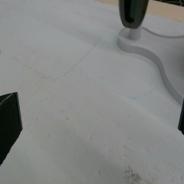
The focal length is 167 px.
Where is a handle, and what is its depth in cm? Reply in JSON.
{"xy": [132, 13], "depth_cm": 22.7}
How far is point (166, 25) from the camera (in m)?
0.318
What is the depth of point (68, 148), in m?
0.210
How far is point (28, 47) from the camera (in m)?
0.337
